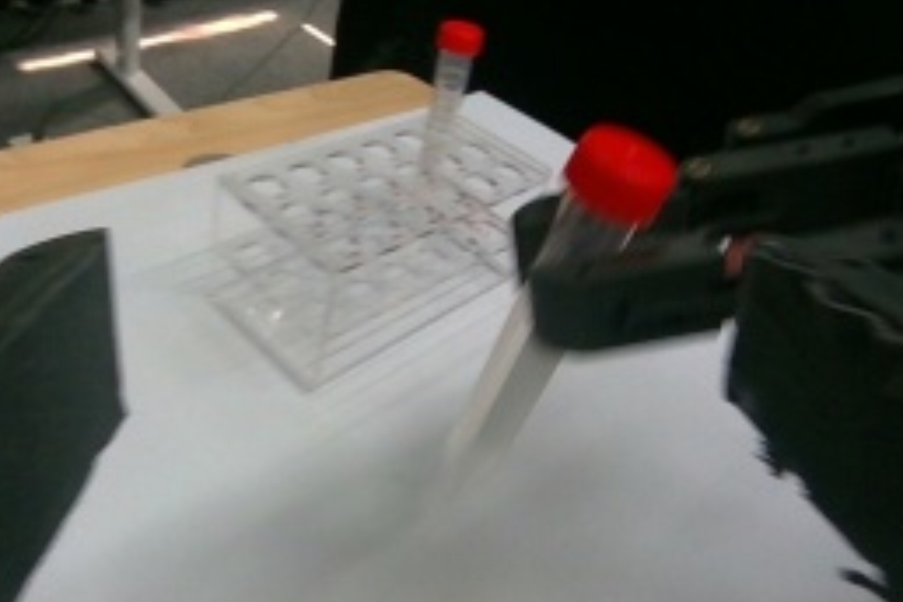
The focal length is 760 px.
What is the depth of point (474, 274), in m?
0.432
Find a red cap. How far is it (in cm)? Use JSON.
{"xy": [617, 166], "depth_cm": 15.3}
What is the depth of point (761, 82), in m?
0.978
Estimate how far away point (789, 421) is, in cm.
8.1
